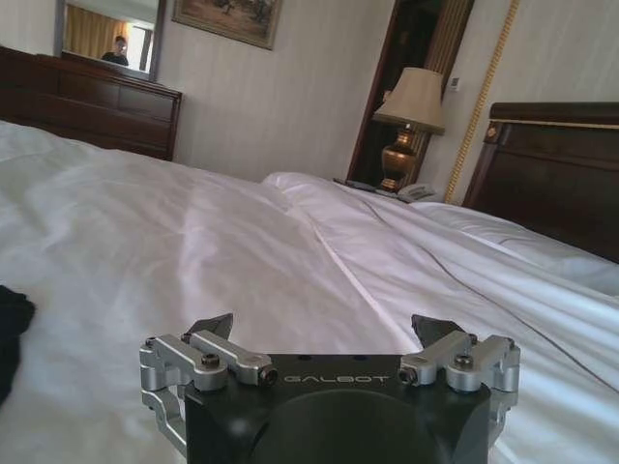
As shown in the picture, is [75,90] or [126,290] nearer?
[126,290]

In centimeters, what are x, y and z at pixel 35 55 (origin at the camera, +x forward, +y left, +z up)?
(240.0, 172.6, 114.6)

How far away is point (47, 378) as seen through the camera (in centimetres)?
31.7

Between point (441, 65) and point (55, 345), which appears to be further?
point (441, 65)

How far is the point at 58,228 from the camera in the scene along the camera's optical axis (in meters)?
0.558

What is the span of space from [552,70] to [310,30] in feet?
6.950

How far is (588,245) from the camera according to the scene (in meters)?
1.359

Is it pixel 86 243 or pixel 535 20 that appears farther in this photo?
pixel 535 20

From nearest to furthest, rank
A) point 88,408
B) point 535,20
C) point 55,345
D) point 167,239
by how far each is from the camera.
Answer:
point 88,408, point 55,345, point 167,239, point 535,20

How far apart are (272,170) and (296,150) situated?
0.290 m

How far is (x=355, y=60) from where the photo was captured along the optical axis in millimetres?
3363

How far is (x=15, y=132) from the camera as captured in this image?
42.63 inches

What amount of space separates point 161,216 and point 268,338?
1.380 feet

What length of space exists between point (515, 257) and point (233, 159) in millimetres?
2854

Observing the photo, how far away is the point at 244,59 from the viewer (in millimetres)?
3141

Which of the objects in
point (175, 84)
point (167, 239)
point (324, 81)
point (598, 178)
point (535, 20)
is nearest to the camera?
point (167, 239)

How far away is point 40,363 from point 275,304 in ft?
0.865

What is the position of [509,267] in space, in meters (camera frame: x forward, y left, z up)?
(0.712, -0.385, -0.062)

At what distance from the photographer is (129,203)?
29.65 inches

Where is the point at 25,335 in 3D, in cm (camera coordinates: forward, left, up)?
(34.8, 26.0, -9.4)

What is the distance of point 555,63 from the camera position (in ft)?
5.389

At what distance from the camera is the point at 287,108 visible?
335.4 cm

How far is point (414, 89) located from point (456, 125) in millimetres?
332
